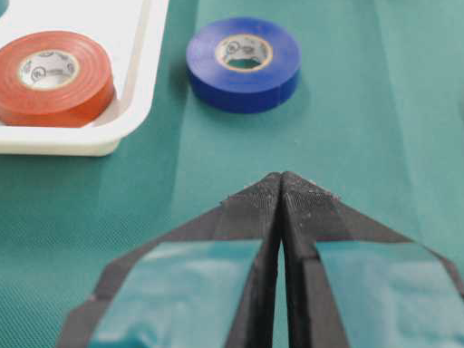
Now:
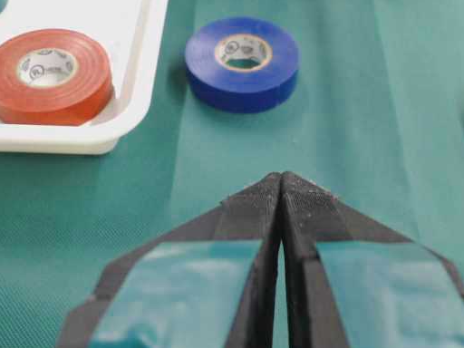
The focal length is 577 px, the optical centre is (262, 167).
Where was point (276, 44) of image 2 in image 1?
[277, 44]
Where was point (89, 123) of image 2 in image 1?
[90, 124]
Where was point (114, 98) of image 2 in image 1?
[116, 99]
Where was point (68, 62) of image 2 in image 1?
[69, 64]
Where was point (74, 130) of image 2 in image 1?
[76, 131]
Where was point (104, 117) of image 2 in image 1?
[105, 118]
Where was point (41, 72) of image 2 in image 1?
[42, 74]
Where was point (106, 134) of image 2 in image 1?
[108, 135]
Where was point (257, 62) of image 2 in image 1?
[258, 62]
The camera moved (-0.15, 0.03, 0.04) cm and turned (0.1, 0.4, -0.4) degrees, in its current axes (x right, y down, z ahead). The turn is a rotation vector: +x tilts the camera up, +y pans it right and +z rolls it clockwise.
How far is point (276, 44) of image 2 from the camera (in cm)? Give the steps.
Same point in image 1: (277, 44)
Lens distortion: small
Corrected for the turn = (277, 44) rotated by (-0.1, -0.4, 0.4) degrees = (274, 45)
Shift in x = 274 − 276 = -2 px, too small to triangulate
Depth ≈ 38.3 cm
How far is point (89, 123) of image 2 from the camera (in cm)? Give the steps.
Same point in image 1: (90, 124)
Lens distortion: small
Corrected for the turn = (90, 124) rotated by (-0.1, -0.4, 0.4) degrees = (86, 124)
Shift in x = 86 − 89 = -3 px, too small to triangulate
Depth ≈ 34.8 cm
